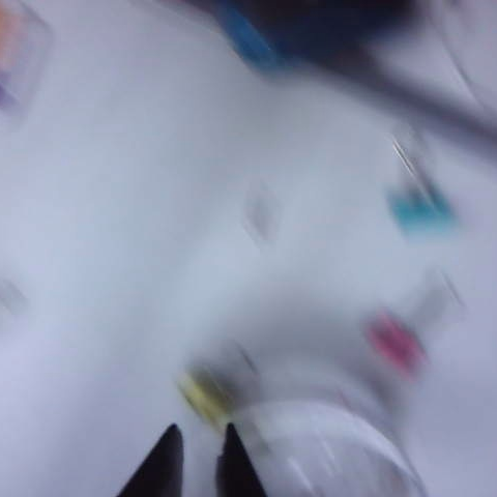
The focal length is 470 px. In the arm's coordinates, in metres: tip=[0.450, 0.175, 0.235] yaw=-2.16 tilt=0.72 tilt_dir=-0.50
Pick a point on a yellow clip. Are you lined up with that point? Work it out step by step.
Yellow clip: at (207, 393)
Going straight down, the gripper lands at: (255, 368)
Gap right in the image ≈ -0.022 m
Gap up in the image ≈ -0.011 m
Image right, in the arm's axes = (cos(yaw), sin(yaw)) = (cos(-2.16), sin(-2.16)) = (-0.556, -0.831)
Image up, in the arm's axes = (-sin(yaw), cos(yaw)) = (0.831, -0.556)
Move = gap right · image right + gap up · image up = -0.022 · (-0.556, -0.831) + (-0.011) · (0.831, -0.556) = (0.003, 0.024) m
New position = tip + move = (0.450, 0.175) + (0.003, 0.024) = (0.453, 0.199) m
Distance to move = √(0.003² + 0.024²) = 0.024 m
Lined up (within 0.02 m)? 0.024 ≥ 0.02, so no
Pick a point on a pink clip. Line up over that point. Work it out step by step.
Pink clip: at (395, 342)
Going straight down, the gripper lands at: (255, 368)
Gap right in the image ≈ 0.068 m
Gap up in the image ≈ 0.015 m
Image right, in the arm's axes = (cos(yaw), sin(yaw)) = (cos(-2.16), sin(-2.16)) = (-0.556, -0.831)
Image up, in the arm's axes = (-sin(yaw), cos(yaw)) = (0.831, -0.556)
Move = gap right · image right + gap up · image up = 0.068 · (-0.556, -0.831) + 0.015 · (0.831, -0.556) = (-0.025, -0.065) m
New position = tip + move = (0.450, 0.175) + (-0.025, -0.065) = (0.425, 0.110) m
Distance to move = √((-0.025)² + (-0.065)²) = 0.070 m
Already lined up (within 0.02 m)? 0.070 ≥ 0.02, so no
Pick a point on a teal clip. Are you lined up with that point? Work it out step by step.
Teal clip: at (421, 210)
Going straight down, the gripper lands at: (255, 368)
Gap right in the image ≈ 0.083 m
Gap up in the image ≈ 0.081 m
Image right, in the arm's axes = (cos(yaw), sin(yaw)) = (cos(-2.16), sin(-2.16)) = (-0.556, -0.831)
Image up, in the arm's axes = (-sin(yaw), cos(yaw)) = (0.831, -0.556)
Move = gap right · image right + gap up · image up = 0.083 · (-0.556, -0.831) + 0.081 · (0.831, -0.556) = (0.021, -0.114) m
New position = tip + move = (0.450, 0.175) + (0.021, -0.114) = (0.471, 0.061) m
Distance to move = √(0.021² + (-0.114)²) = 0.116 m
Lined up (within 0.02 m)? 0.116 ≥ 0.02, so no
